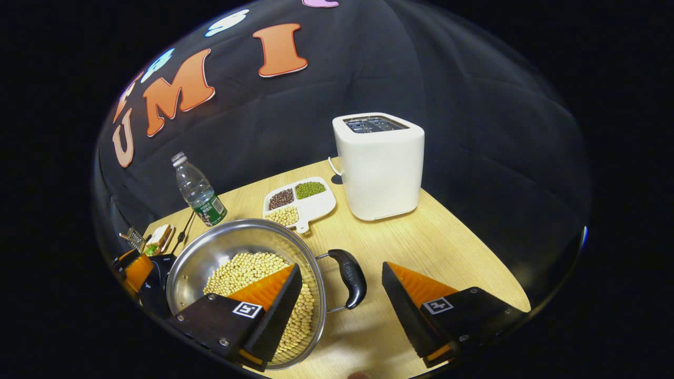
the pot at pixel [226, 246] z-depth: 23.3 cm
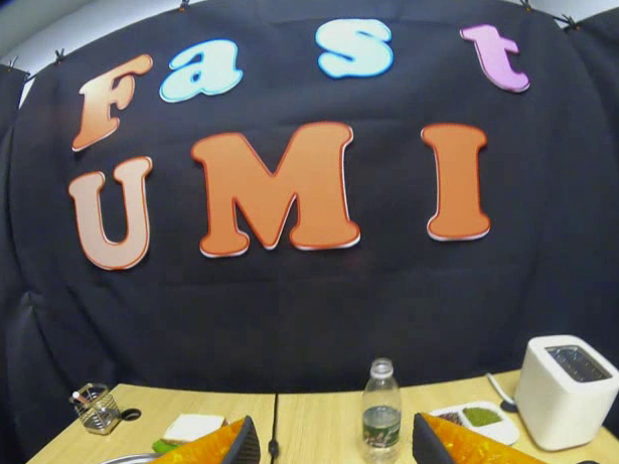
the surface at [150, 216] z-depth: 68.9 cm
